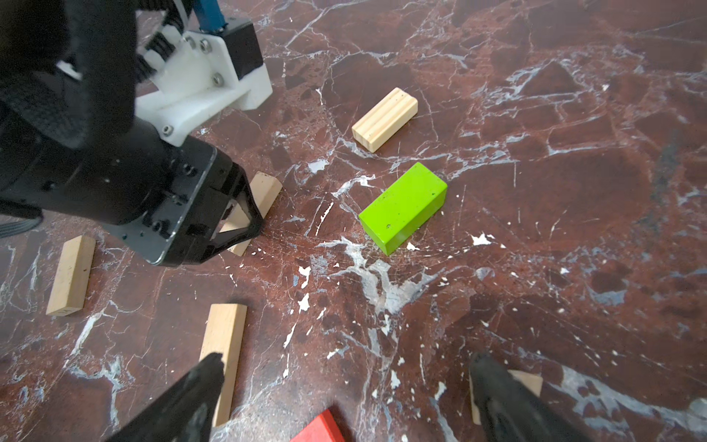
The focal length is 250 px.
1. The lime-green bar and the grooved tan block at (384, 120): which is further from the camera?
the grooved tan block
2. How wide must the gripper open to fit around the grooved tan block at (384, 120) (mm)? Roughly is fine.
32 mm
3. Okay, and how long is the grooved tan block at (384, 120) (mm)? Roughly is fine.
64 mm
